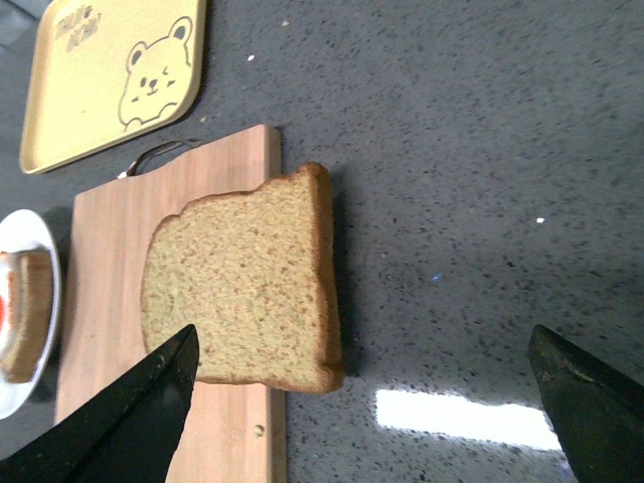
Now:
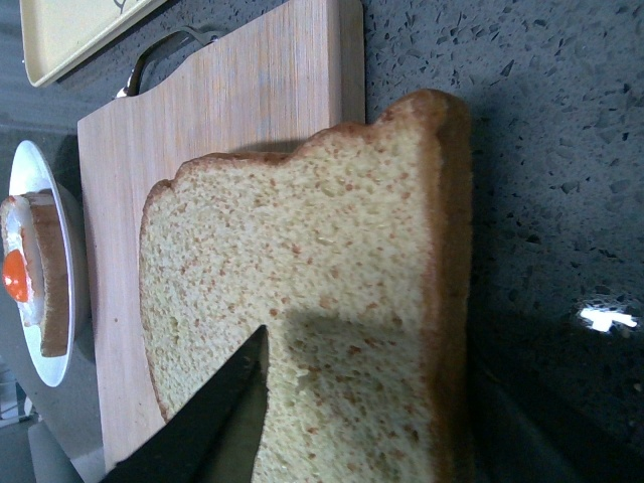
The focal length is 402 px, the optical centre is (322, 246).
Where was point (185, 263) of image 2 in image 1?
[185, 256]
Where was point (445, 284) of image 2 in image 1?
[320, 231]
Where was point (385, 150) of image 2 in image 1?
[297, 183]
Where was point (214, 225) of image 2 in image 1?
[208, 230]
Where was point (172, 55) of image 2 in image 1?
[164, 154]
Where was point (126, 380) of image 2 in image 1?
[94, 388]
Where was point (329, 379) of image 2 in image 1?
[271, 288]
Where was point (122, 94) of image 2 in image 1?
[124, 175]
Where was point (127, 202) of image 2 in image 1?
[119, 244]
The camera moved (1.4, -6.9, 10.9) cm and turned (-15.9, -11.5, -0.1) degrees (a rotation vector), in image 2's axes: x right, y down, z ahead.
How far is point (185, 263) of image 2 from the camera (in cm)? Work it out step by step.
In image 1: (185, 256)
Lens distortion: small
Corrected for the turn = (185, 256) rotated by (15.9, 11.5, 0.1) degrees = (268, 144)
Disparity in y = 144 - 263 = -119 px
Pixels from centre = 144 - 246 = -102 px
Depth = (focal length * move down - pixels from centre * move ahead) / disparity = (402 * (-6.9) - (-102) * 10.9) / (-119) = (-2773.8 - (-1111.8)) / (-119) = -1662 / (-119) = 14.0 cm
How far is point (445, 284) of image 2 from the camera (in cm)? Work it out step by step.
In image 1: (320, 231)
Lens distortion: small
Corrected for the turn = (320, 231) rotated by (15.9, 11.5, 0.1) degrees = (404, 113)
Disparity in y = 113 - 284 = -171 px
Pixels from centre = 113 - 246 = -133 px
Depth = (focal length * move down - pixels from centre * move ahead) / disparity = (402 * (-6.9) - (-133) * 10.9) / (-171) = (-2773.8 - (-1449.7)) / (-171) = -1324.1 / (-171) = 7.7 cm
